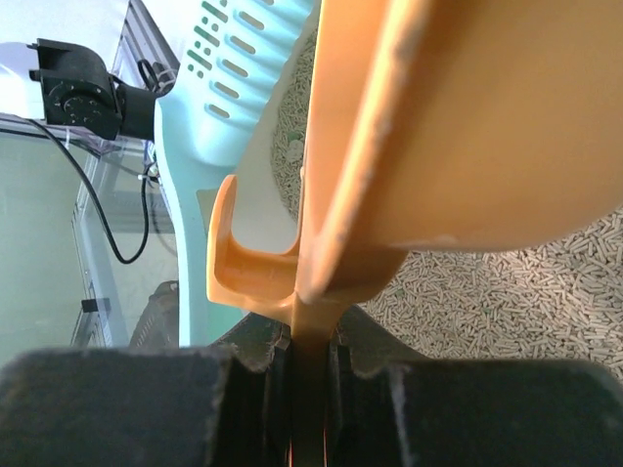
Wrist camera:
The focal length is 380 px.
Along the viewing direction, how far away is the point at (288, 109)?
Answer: Approx. 31.1 cm
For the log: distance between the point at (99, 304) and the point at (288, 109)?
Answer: Approx. 65.8 cm
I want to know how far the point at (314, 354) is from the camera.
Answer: Approx. 8.8 cm
